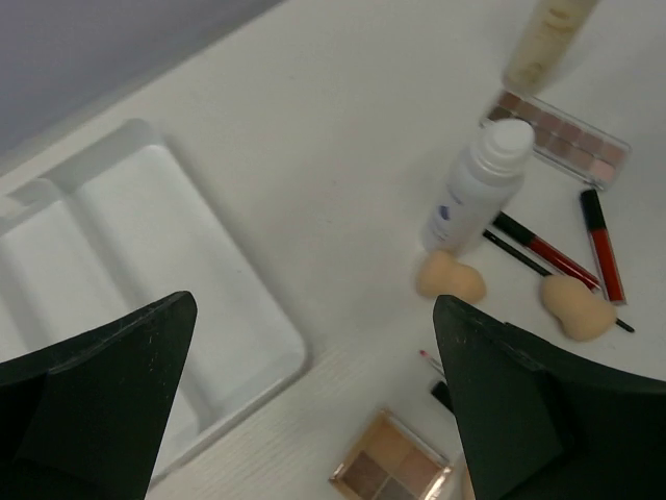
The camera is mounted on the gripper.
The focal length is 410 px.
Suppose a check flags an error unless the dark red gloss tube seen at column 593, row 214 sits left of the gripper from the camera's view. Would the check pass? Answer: no
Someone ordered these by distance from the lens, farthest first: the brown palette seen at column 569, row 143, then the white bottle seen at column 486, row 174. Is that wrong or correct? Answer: correct
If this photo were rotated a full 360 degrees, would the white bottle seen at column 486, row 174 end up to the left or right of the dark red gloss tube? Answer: left
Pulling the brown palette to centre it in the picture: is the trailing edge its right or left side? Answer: right
